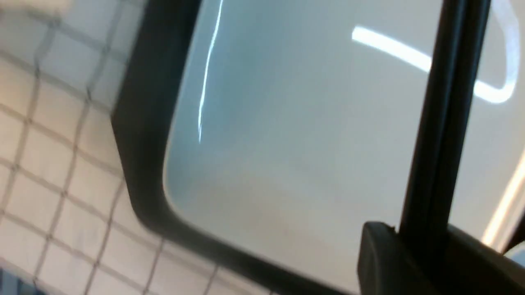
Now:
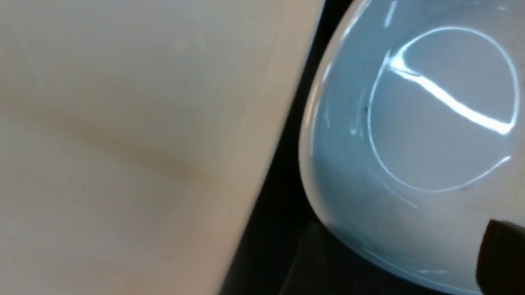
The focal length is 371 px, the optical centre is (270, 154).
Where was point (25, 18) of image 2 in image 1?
[412, 82]
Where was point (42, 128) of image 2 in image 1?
[416, 135]
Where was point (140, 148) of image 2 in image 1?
[466, 144]
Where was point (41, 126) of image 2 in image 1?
[415, 134]
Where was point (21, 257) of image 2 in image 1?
[399, 204]
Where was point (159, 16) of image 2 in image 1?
[479, 75]
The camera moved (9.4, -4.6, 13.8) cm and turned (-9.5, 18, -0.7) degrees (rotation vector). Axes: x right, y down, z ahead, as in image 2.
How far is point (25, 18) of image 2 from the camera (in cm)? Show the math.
Match in image 1: (412, 82)
Lens distortion: small
Corrected for the turn = (412, 82) rotated by (9.5, -18, 0.7) degrees = (293, 23)
Parallax in x = 293 - 25 = 268 px
Pixels from centre = 293 - 270 = 23 px
Depth = (focal length × move right - pixels from centre × move ahead) / parallax = (371 × 9.4 - 23 × 13.8) / 268 = (3487.4 - 317.4) / 268 = 3170 / 268 = 11.8 cm
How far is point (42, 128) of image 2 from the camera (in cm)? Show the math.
Match in image 1: (416, 135)
Lens distortion: small
Corrected for the turn = (416, 135) rotated by (9.5, -18, 0.7) degrees = (295, 76)
Parallax in x = 295 - 42 = 253 px
Pixels from centre = 295 - 270 = 25 px
Depth = (focal length × move right - pixels from centre × move ahead) / parallax = (371 × 9.4 - 25 × 13.8) / 253 = (3487.4 - 345) / 253 = 3142.4 / 253 = 12.4 cm
